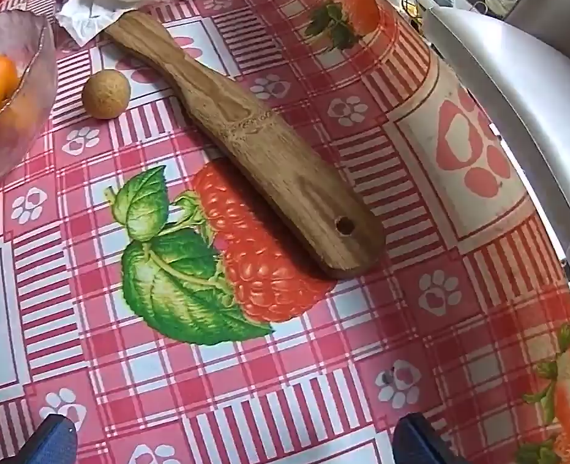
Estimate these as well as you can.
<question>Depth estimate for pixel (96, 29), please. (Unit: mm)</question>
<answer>188</answer>
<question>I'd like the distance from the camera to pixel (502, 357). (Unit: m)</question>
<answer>0.129</answer>
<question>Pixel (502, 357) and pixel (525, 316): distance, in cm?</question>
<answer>1.9</answer>
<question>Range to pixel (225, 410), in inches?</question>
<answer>4.7</answer>
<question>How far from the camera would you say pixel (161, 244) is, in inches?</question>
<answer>5.6</answer>
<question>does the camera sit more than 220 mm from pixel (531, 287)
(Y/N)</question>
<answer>N</answer>
